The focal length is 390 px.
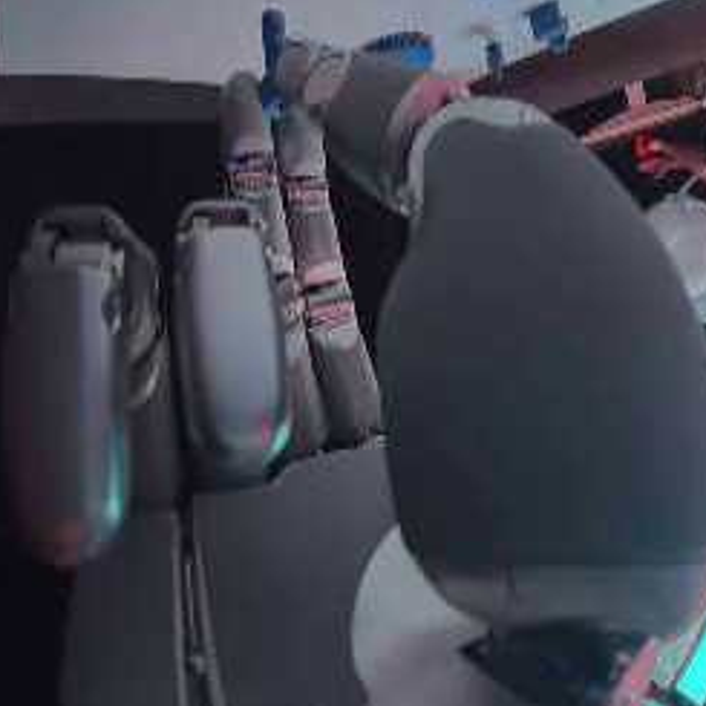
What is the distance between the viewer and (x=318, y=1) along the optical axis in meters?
0.16

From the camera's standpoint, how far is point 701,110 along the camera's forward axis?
99.2 cm

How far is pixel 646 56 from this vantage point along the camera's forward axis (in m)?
0.36

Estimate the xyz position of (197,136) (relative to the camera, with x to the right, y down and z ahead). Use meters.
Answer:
(-0.136, -0.139, 0.294)

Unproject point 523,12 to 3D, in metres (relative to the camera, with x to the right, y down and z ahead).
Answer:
(0.117, -0.182, 0.202)

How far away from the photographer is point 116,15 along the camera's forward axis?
12.6cm

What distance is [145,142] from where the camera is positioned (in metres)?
0.26

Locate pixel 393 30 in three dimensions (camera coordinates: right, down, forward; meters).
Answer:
(0.024, -0.162, 0.207)

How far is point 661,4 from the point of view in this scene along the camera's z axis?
0.21m

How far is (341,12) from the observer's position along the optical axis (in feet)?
0.57

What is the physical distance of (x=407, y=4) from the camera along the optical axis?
18.1cm

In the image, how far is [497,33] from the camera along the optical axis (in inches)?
9.20

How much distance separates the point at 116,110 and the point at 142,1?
0.13 m

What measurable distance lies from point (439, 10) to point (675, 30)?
0.34m
